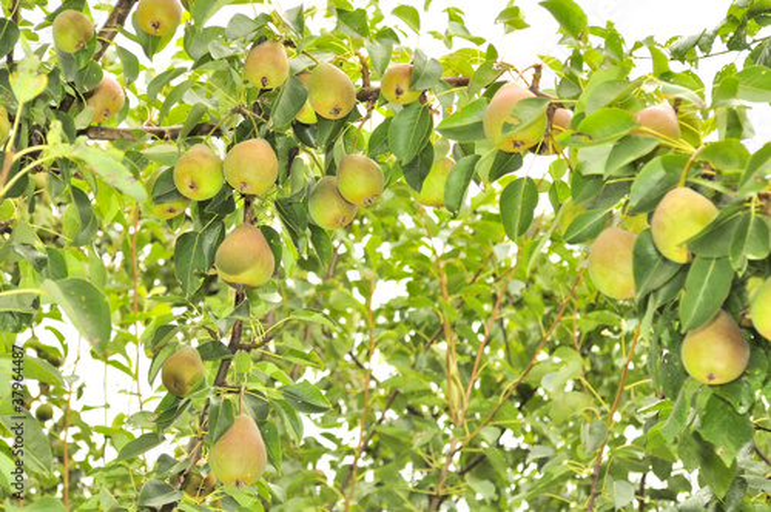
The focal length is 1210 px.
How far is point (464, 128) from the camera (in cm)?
144.2
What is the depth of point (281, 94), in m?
1.489
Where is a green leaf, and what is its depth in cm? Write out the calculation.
Position in the image: (705, 290)
Opposite edges: (686, 330), (720, 258)
Apparent span = √((720 - 686)² + (330 - 258)²) = 80 px
Real span ≈ 7.5 cm
Distance = focal length × real span / apparent span = 1210 × 7.5 / 80 = 113.4 cm
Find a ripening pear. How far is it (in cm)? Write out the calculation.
Position in the image: (680, 221)
Opposite edges: (663, 253), (696, 192)
Apparent span = √((696 - 663)² + (253 - 192)²) = 69 px
Real span ≈ 6.6 cm
Distance = focal length × real span / apparent span = 1210 × 6.6 / 69 = 115.7 cm
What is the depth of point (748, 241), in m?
1.104
